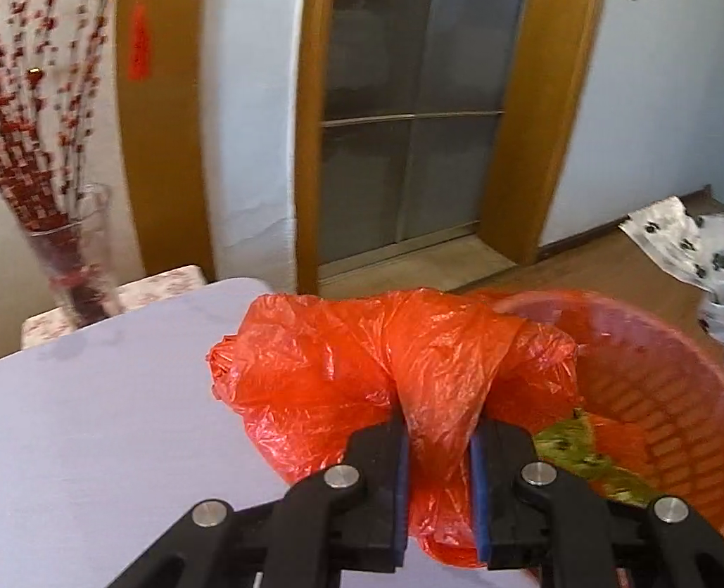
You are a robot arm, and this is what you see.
Q1. Give the pixel coordinates of the bin.
A1. 675,392

